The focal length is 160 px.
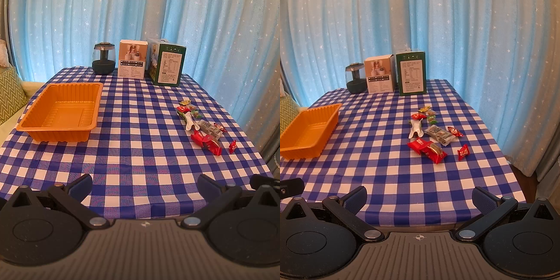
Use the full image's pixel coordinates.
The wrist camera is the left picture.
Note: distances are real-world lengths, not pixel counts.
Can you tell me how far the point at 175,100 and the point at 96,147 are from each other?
0.39m

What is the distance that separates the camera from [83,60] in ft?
3.44

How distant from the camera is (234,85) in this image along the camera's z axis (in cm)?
93.3

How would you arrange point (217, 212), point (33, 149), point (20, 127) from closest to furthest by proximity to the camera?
point (217, 212)
point (20, 127)
point (33, 149)

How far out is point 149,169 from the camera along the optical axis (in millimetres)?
361

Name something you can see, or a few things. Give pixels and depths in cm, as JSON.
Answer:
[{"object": "orange tray", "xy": [63, 111], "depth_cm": 49.5}]

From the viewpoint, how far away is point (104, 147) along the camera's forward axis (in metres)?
0.40

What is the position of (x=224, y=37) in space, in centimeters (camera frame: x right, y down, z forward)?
(52.8, -64.8, 75.6)

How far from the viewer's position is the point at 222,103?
1052mm

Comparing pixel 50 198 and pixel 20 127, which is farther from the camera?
pixel 20 127

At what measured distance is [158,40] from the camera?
72.1 cm

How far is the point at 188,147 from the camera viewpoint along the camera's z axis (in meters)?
0.43

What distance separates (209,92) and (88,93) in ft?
2.81

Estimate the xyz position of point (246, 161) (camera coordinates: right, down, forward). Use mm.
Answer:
(320, 66, 402)

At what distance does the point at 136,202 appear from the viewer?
0.29m

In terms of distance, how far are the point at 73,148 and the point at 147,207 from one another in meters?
0.24

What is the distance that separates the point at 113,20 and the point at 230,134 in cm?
94.6
